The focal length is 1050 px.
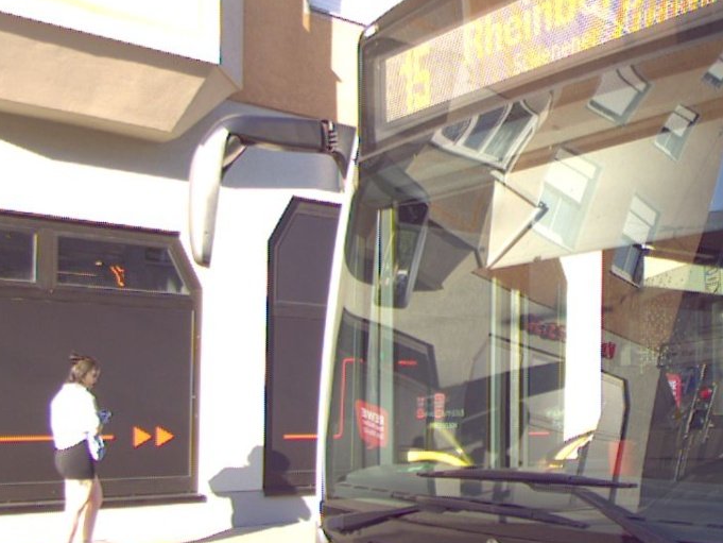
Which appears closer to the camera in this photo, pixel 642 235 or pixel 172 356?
pixel 642 235

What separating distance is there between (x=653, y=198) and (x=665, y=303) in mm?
745

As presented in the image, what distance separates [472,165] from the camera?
3.78m

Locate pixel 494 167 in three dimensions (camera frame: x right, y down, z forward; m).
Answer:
(0.46, -0.34, 3.65)

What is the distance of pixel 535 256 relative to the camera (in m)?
3.49

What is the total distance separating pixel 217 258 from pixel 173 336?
626 cm

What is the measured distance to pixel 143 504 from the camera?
9793 mm

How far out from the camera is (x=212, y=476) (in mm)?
10035

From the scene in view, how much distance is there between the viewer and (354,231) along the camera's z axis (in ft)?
13.5

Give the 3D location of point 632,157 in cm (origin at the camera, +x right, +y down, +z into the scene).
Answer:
(80, -32, 310)

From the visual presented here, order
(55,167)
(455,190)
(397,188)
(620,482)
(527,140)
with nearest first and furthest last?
(620,482)
(527,140)
(455,190)
(397,188)
(55,167)

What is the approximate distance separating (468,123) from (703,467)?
1.42 m

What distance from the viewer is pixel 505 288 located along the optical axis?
473 centimetres

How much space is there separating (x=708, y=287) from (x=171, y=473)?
7333 millimetres

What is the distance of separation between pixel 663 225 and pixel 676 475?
2.30ft

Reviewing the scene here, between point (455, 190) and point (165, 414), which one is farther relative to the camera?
point (165, 414)

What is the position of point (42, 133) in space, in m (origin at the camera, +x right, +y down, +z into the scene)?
(-2.69, -1.11, 9.55)

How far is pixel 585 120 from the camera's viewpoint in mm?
3199

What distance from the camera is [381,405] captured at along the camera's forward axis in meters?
4.29

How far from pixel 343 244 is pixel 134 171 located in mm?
6302

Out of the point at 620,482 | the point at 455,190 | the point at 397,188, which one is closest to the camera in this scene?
the point at 620,482

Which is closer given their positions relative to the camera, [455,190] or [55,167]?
[455,190]

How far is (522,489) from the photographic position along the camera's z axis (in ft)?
9.79
